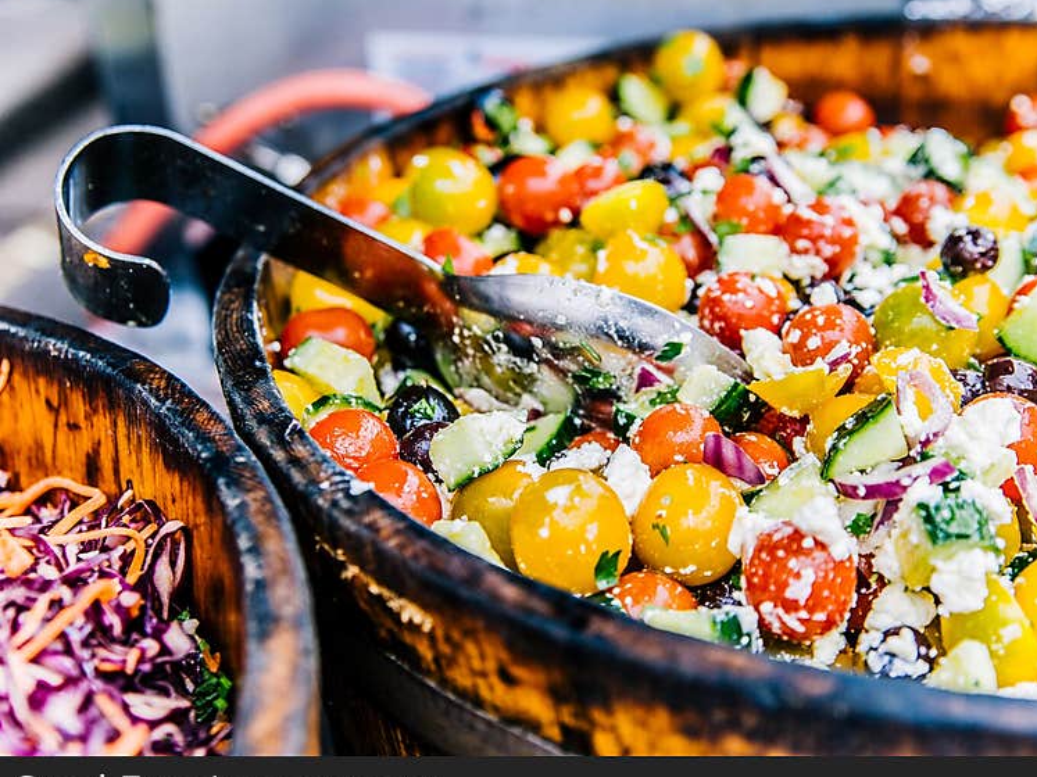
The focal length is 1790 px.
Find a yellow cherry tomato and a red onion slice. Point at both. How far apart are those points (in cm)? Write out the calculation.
Yellow cherry tomato: pixel (569, 530), depth ≈ 41.9 cm
Red onion slice: pixel (894, 480), depth ≈ 41.7 cm
Difference in the image plane ≈ 7.7 cm
Depth difference = 41.9 - 41.7 = 0.2 cm
Straight-line distance = sqrt(difference in the image plane^2 + depth difference^2) = sqrt(7.7^2 + 0.2^2) = 7.7 cm
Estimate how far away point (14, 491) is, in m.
0.464
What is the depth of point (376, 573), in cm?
39.2
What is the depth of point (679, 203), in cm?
56.0
